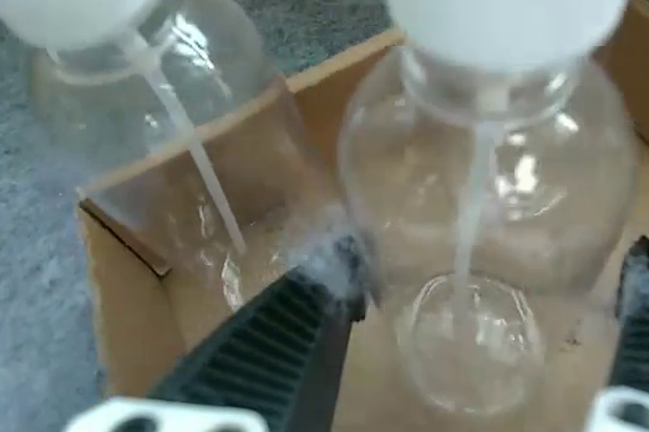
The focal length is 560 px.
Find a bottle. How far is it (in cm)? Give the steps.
Pixel: (120, 60)
Opposite edges: (53, 142), (260, 38)
Apparent span = sqrt((260 - 53)^2 + (142 - 38)^2) = 232 px
Actual span: about 3.7 cm
Depth = focal length * actual span / apparent span = 560 * 3.7 / 232 = 8.9 cm
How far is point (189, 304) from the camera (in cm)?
16.5
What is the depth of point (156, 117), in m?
0.089
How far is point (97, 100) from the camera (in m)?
0.086
